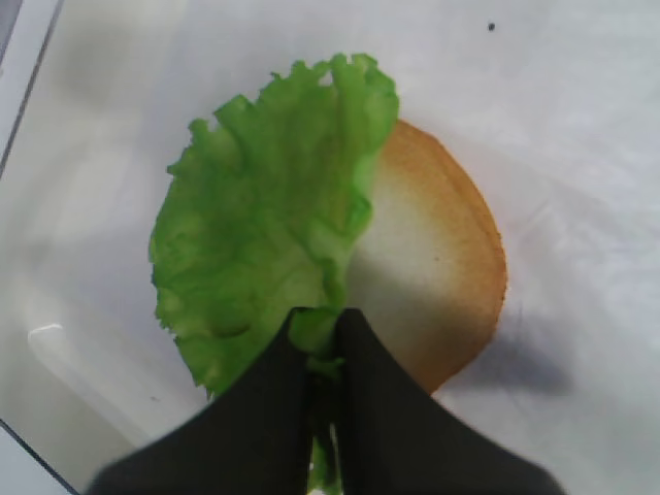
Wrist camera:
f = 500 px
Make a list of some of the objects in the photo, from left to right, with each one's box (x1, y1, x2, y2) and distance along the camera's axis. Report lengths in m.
white tray: [0, 0, 660, 495], 0.139 m
white parchment paper: [147, 0, 660, 495], 0.139 m

